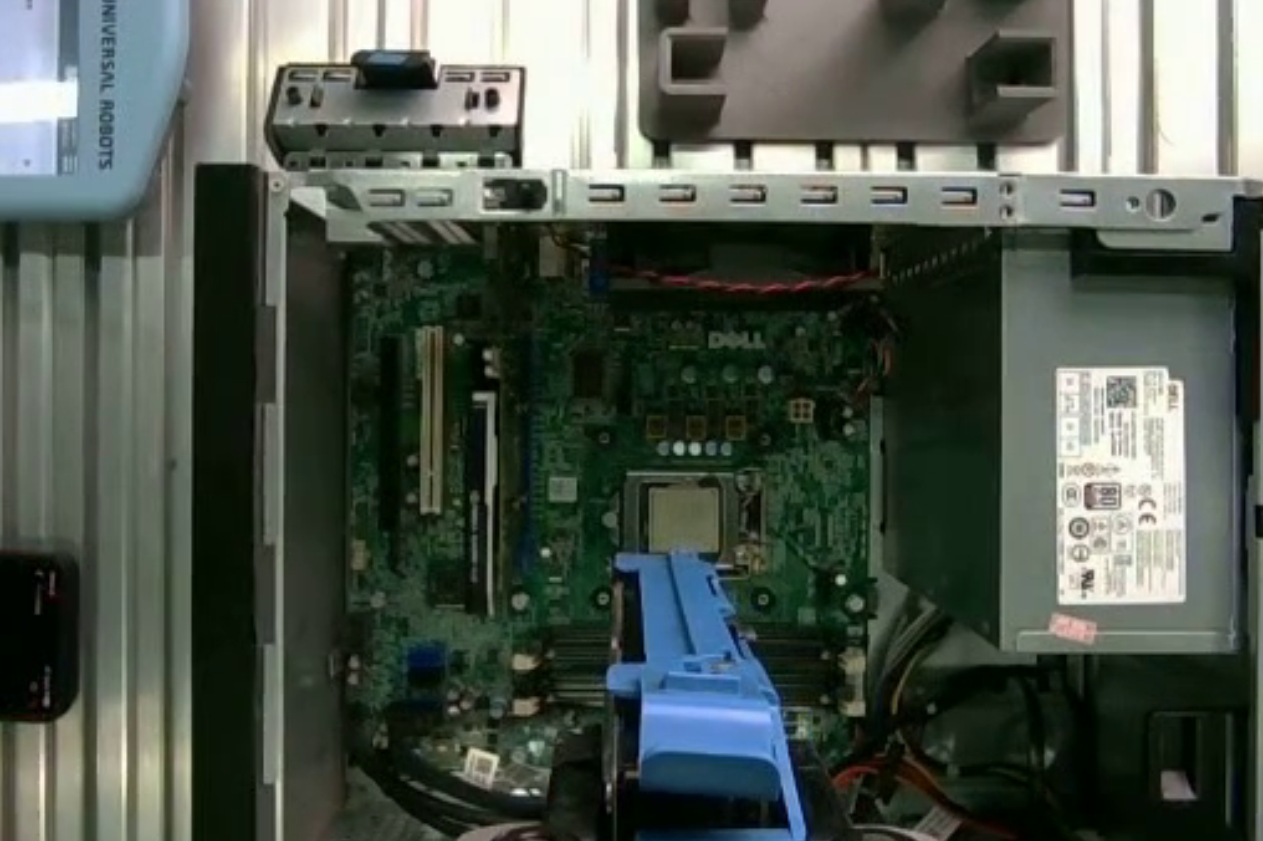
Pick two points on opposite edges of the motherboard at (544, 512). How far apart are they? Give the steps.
Physical size ≈ 24.2 cm
Endpoints: (352, 511), (871, 515)
Apparent size = √((871 − 352)² + (515 − 511)²) = 519 px
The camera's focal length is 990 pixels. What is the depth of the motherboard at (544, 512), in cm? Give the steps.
Distance = focal length × physical size ÷ apparent size = 990 × 24.2 ÷ 519 = 46.2 cm
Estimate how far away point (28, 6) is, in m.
0.440
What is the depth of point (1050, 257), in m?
0.320
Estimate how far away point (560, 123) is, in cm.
47.7
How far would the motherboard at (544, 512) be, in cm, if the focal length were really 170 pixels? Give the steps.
Distance = focal length × physical size ÷ apparent size = 170 × 24.2 ÷ 519 = 7.9 cm
